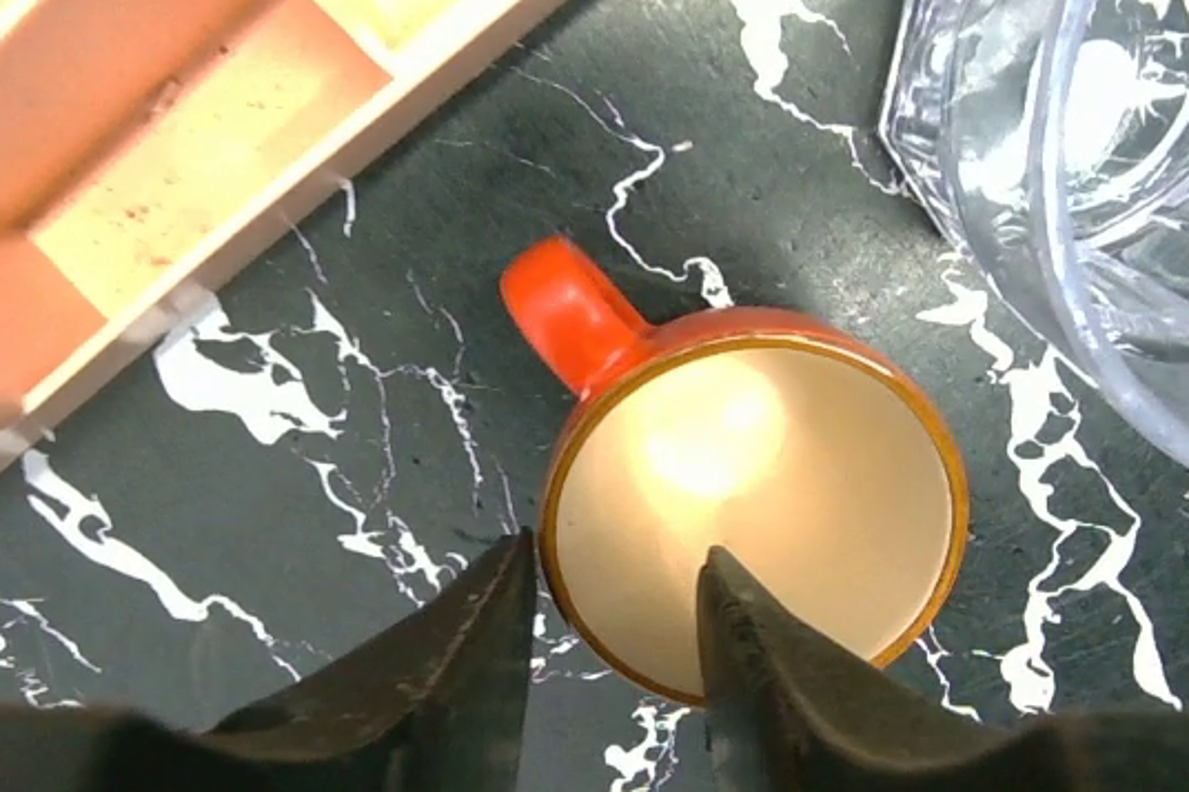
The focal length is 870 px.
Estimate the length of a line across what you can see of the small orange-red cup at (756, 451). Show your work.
Actual size ≈ 5.8 cm
Endpoints: (545, 483), (943, 424)
Size in the image = sqrt((943 - 545)^2 + (483 - 424)^2) = 402 px
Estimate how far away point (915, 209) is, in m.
0.165
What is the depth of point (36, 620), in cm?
20.4
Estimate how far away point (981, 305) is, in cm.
17.2
